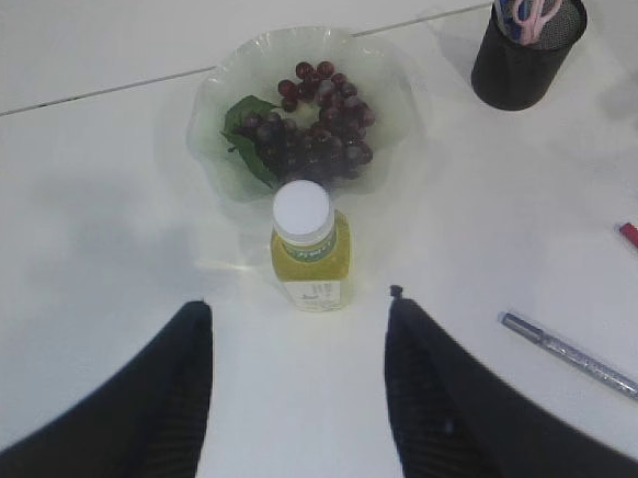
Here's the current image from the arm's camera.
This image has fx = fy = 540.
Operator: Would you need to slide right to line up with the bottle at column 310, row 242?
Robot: yep
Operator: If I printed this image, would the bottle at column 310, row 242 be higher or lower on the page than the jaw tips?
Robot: The bottle at column 310, row 242 is higher in the image.
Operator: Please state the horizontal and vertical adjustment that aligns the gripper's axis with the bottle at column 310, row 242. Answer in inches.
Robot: Move the gripper 0.4 inches to the right and 3.2 inches down.
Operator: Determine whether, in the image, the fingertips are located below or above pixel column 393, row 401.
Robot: The fingertips appear above pixel column 393, row 401 in the image.
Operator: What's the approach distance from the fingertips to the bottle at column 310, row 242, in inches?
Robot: Something like 8.5 inches.
